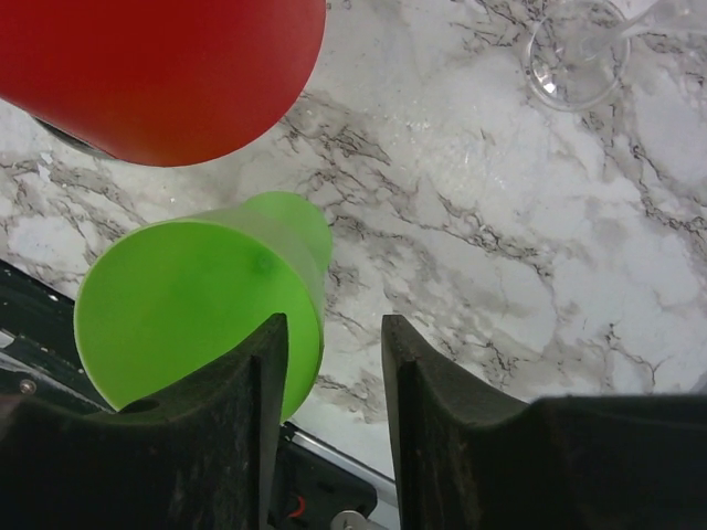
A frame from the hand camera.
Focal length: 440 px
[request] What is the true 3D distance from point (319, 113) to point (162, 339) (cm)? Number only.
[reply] 17.8
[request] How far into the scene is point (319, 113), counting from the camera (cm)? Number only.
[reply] 28.6
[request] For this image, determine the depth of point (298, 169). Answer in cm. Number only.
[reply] 29.4
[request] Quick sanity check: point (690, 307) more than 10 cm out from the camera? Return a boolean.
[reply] true
